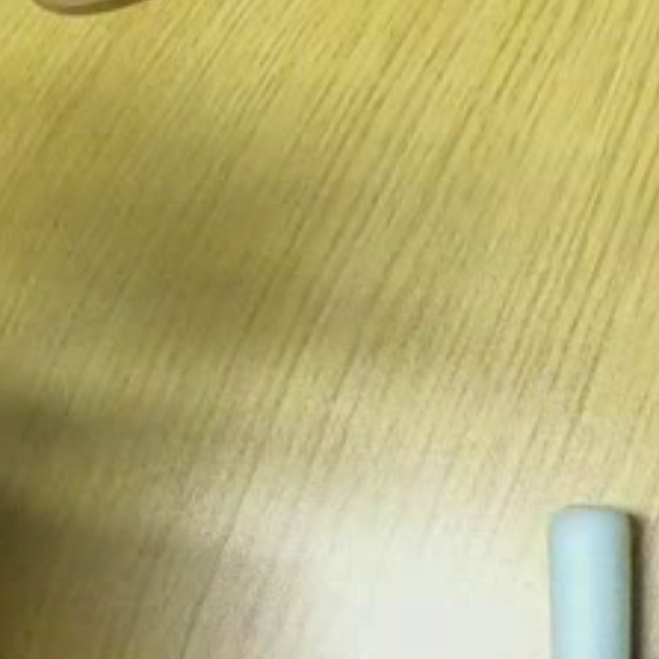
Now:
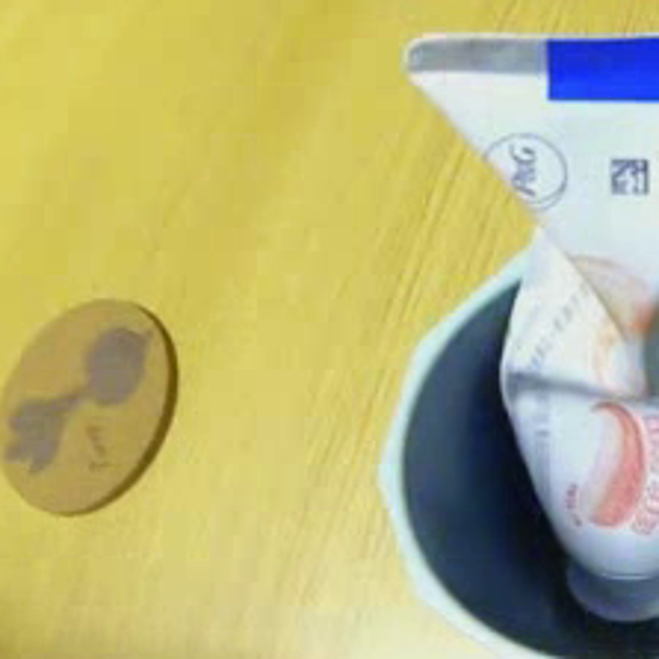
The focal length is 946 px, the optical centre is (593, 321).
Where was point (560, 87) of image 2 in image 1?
moved
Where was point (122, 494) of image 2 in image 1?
out of view
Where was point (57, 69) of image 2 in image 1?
out of view
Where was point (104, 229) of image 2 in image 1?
out of view
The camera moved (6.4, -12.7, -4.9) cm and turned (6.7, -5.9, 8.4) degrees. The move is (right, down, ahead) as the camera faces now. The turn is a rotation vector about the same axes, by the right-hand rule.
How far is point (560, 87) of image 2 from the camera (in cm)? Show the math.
Match in image 1: it moved, so can't triangulate
Estimated depth ~ 11.2 cm
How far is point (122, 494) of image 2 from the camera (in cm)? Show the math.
Match in image 1: out of view, so can't triangulate
Estimated depth ~ 29.2 cm
